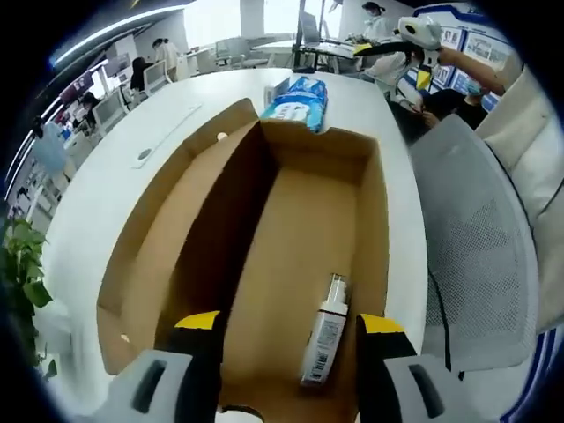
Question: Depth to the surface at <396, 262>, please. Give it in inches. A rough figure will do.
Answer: Approximately 8 in.

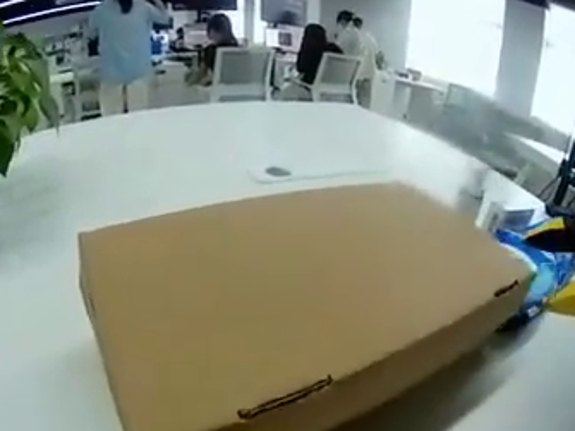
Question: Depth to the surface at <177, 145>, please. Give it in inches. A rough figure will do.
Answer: Approximately 26 in.

